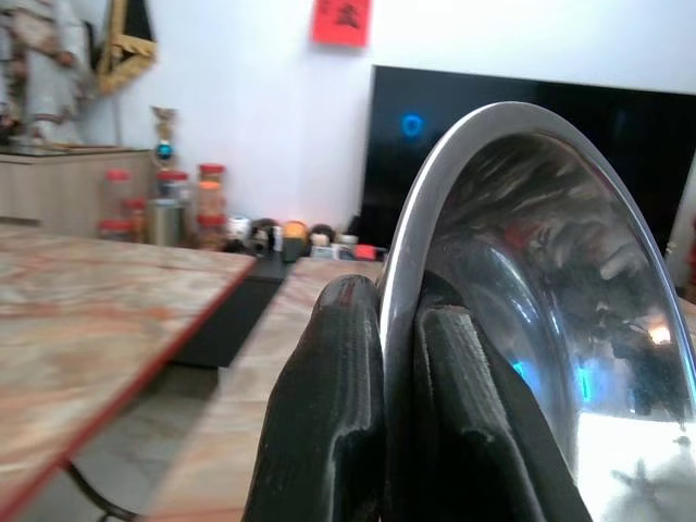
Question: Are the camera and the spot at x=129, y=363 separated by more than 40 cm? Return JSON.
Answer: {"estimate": true}

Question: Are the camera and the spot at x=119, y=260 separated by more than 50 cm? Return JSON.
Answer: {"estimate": true}

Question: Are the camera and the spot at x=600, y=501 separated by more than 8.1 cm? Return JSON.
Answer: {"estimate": true}

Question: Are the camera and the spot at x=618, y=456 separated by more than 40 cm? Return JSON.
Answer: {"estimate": false}

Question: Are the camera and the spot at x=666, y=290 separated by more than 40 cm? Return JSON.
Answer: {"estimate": false}

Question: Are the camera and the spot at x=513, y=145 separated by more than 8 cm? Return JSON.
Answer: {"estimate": true}

